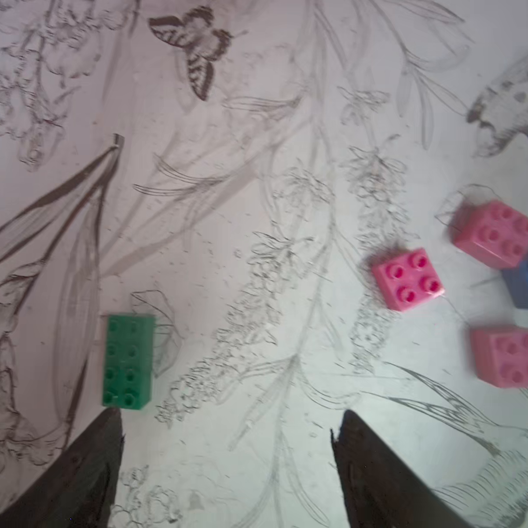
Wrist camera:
If the pink lego brick @ [498, 233] and the green brick @ [128, 349] were packed into a tray keeping their left-to-right order from the photo, which end would the pink lego brick @ [498, 233] go in, right or left?
right

If a wiper moved leftward across the whole photo, which would it pass later, the green brick @ [128, 349] or the pink lego brick @ [498, 233]?
the green brick

